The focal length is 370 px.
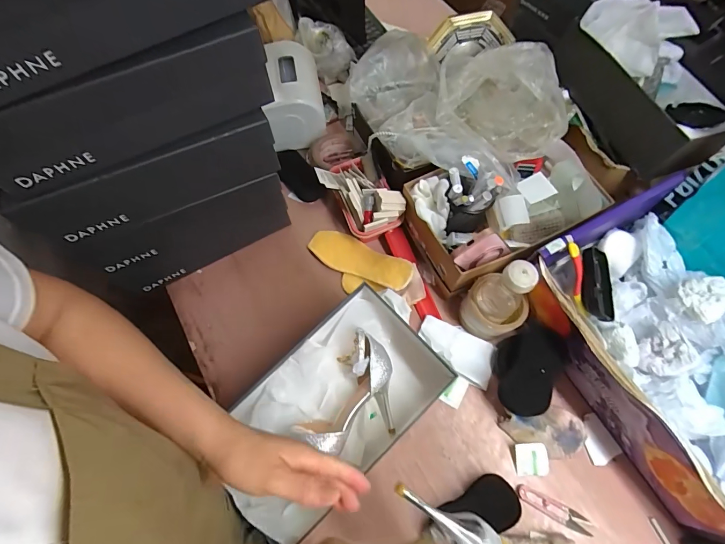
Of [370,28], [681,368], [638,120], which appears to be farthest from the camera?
[370,28]

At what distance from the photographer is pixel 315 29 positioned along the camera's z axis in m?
0.763

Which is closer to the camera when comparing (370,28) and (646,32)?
(646,32)

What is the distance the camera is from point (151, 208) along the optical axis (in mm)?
473

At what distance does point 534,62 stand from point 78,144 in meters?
0.672

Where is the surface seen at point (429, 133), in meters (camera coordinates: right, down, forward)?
(0.116, -0.244, 0.638)

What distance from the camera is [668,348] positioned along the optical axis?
51.3cm

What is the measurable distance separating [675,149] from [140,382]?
30.03 inches

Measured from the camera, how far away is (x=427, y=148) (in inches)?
23.42

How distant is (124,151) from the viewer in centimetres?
39.9

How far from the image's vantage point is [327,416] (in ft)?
1.808

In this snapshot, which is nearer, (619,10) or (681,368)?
(681,368)

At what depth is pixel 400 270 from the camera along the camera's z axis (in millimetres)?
623

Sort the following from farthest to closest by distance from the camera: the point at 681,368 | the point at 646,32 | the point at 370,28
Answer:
1. the point at 370,28
2. the point at 646,32
3. the point at 681,368

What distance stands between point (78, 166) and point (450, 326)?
1.785ft

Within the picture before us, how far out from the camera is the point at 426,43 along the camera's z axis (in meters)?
0.689

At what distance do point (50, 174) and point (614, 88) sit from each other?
0.834 metres

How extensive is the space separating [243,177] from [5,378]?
355 millimetres

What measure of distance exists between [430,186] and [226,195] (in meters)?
0.326

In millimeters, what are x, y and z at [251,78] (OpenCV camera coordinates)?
(-121, -213, 397)

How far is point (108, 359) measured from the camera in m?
0.326

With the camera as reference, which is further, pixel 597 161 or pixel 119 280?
pixel 597 161

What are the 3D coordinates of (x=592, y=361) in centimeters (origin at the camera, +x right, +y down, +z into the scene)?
(31.6, 12.2, 51.1)
